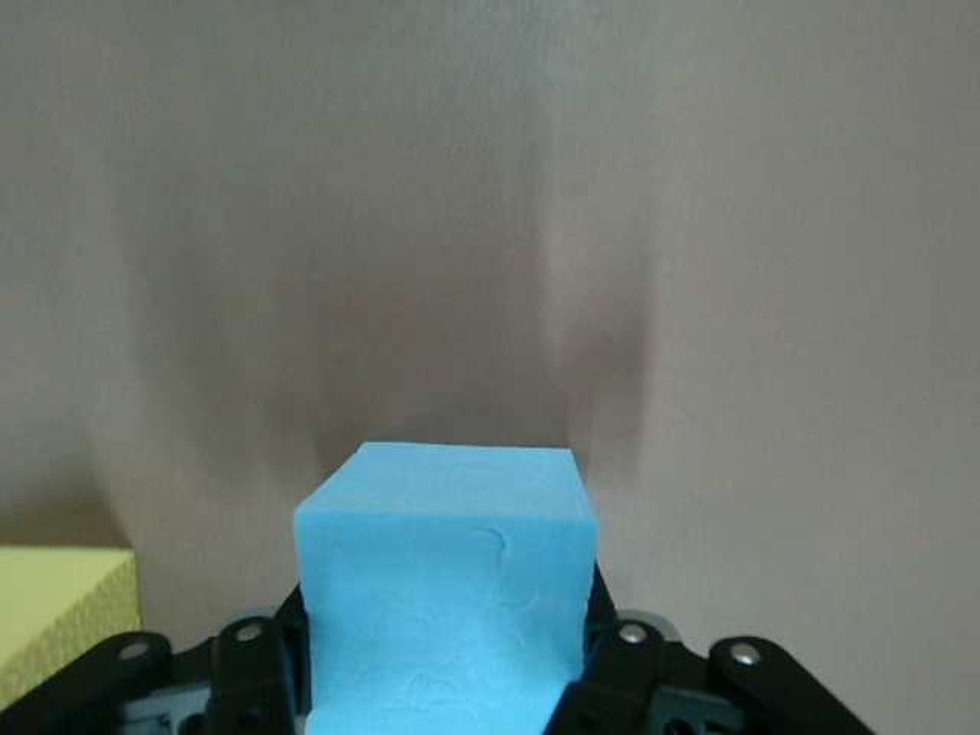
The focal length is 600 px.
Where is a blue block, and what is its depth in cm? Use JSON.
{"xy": [447, 558], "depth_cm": 12.6}
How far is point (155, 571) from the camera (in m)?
0.18
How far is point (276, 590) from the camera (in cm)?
18.1
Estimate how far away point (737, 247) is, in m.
0.17
